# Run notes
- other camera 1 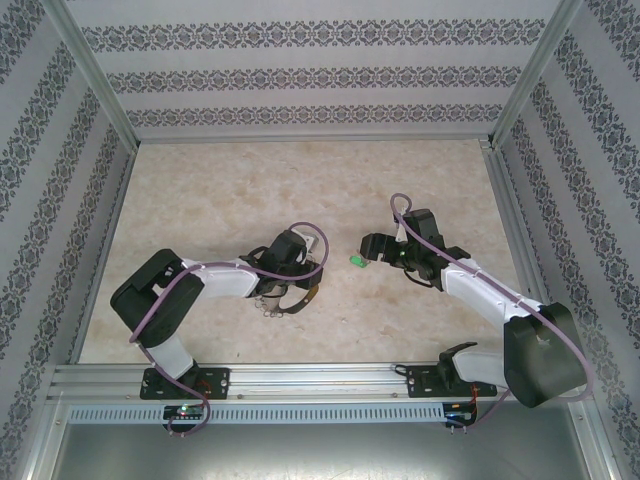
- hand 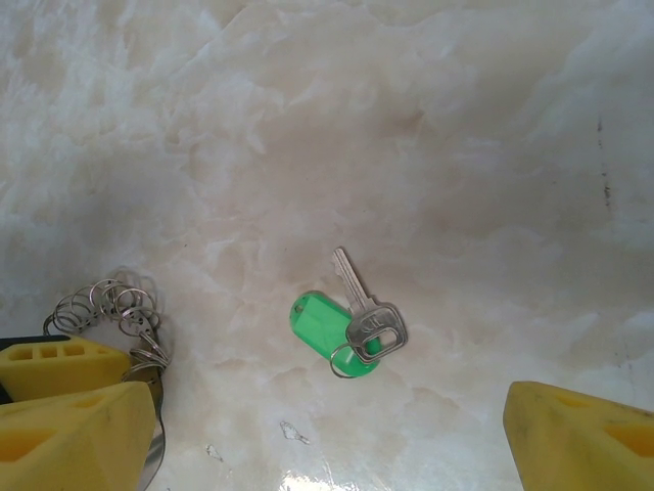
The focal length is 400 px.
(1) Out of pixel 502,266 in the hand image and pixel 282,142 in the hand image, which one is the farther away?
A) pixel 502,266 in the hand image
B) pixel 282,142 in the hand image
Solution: B
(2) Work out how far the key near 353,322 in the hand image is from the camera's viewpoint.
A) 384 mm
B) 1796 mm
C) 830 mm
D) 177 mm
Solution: D
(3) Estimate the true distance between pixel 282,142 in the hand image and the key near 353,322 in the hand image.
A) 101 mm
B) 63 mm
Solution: A
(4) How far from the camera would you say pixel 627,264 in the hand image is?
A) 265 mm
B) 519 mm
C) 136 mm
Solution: C
